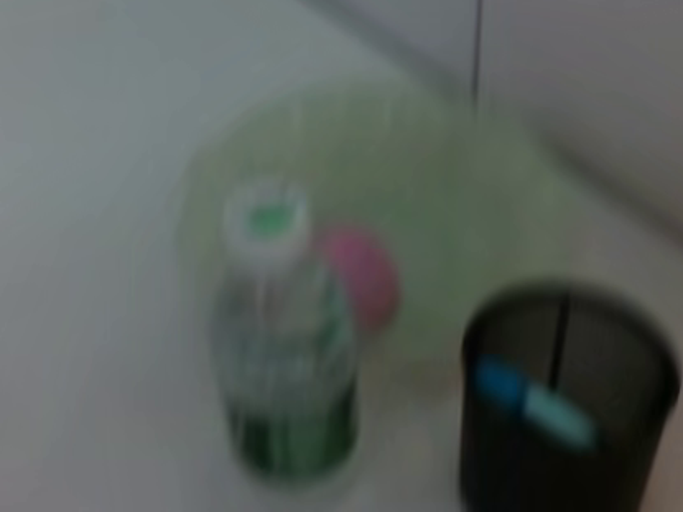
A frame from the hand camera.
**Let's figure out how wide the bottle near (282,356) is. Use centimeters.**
6.3

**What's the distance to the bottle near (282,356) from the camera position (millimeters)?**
395

